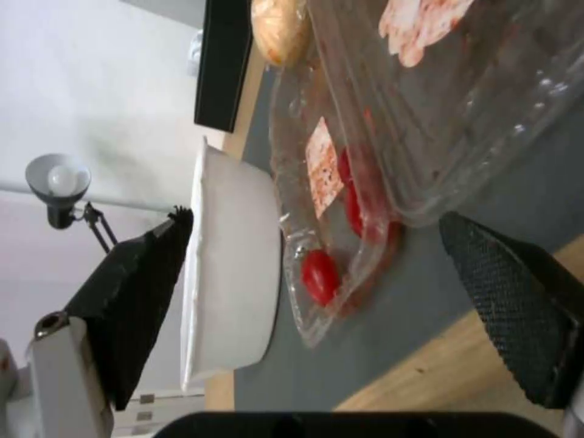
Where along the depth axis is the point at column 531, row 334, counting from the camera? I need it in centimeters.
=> 7.8 cm, roughly.
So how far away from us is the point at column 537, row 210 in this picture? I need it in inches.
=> 4.3 in or so.
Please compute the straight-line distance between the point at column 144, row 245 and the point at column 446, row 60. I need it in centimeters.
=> Looks like 14.9 cm.
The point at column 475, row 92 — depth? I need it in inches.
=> About 5.3 in.
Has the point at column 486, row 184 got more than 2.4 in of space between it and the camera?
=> yep
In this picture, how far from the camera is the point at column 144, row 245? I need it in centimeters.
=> Somewhere near 9.6 cm.
